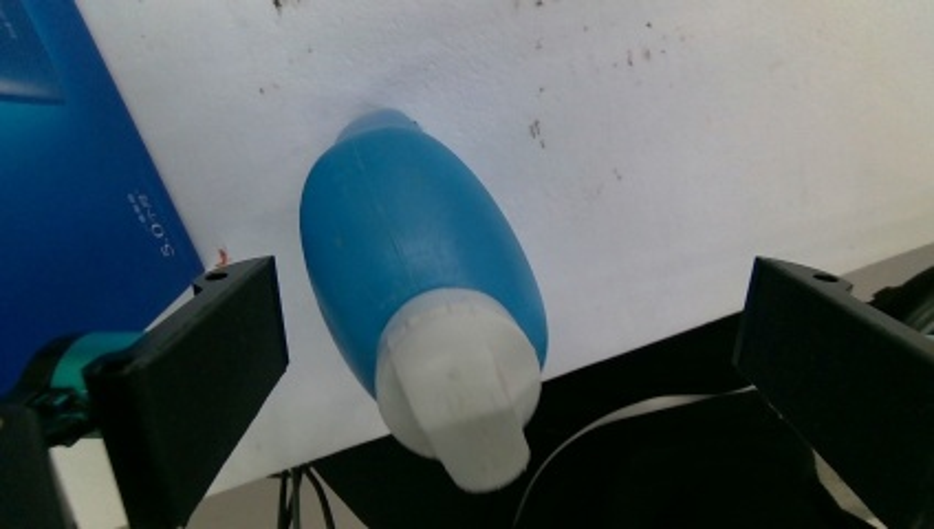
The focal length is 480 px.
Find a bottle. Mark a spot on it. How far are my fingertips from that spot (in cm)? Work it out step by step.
Where the fingertips would meet: at (507, 296), depth ≈ 11.4 cm
Bottle: at (426, 289), depth ≈ 10.0 cm
Ahead = object depth - fingertip depth = 10.0 - 11.4 = -1.4 cm
Right of the fingertips ≈ -1.8 cm
Down from the fingertips ≈ -0.2 cm
Straight-line distance = √(ahead² + right² + down²) = √((-1.4)² + (-1.8)² + (-0.2)²) = 2.3 cm
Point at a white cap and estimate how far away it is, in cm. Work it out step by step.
Pixel: (459, 373)
Edges: (458, 289), (458, 486)
Size in the image = 486 - 289 = 197 px
True size ≈ 3.7 cm
Depth = focal length × true size / size in the image = 480 × 3.7 / 197 = 9.0 cm
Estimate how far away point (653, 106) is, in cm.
27.6
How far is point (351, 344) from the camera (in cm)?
10.8
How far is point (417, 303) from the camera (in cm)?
9.7
